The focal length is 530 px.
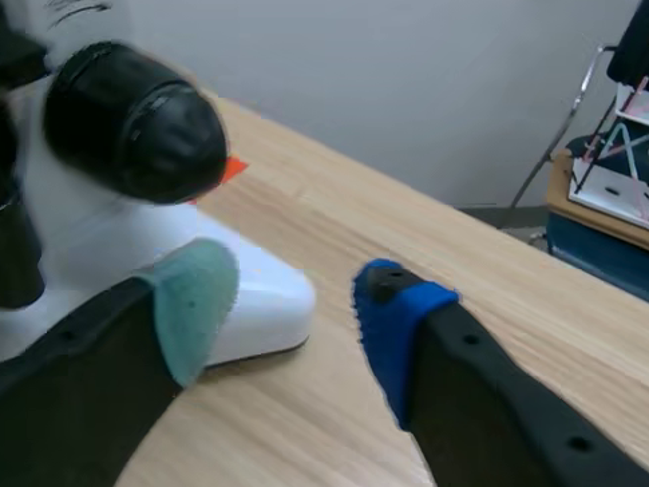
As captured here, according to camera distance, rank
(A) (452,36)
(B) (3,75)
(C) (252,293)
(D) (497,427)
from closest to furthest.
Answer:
(D) (497,427), (B) (3,75), (C) (252,293), (A) (452,36)

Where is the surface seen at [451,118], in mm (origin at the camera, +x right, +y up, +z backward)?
(309, 303, -1281)

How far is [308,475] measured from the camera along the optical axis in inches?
9.82

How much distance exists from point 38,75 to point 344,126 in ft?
3.748

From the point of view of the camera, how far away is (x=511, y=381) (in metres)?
0.065

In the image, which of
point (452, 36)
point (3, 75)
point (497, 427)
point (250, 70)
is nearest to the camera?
point (497, 427)

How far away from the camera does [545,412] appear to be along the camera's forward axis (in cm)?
6.0

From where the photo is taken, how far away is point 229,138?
17.70 inches

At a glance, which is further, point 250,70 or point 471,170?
point 471,170

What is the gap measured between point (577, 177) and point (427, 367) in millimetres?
1147

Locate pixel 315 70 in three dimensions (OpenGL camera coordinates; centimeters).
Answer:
(-1.9, 36.1, -111.0)

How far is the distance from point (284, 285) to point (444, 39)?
1022 mm

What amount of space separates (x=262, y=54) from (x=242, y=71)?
0.052m

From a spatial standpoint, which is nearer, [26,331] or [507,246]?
[26,331]

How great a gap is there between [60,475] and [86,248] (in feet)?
0.627

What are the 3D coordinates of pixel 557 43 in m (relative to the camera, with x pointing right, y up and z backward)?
(0.517, 0.444, -1.163)

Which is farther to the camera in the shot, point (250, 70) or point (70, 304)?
point (250, 70)

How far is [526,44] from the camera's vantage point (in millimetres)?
1167

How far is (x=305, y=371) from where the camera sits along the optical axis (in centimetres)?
29.2

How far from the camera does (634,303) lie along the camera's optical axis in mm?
372

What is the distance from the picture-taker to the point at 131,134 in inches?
7.49

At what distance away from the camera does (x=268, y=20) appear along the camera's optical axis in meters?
0.993

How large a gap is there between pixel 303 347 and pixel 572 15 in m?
1.130
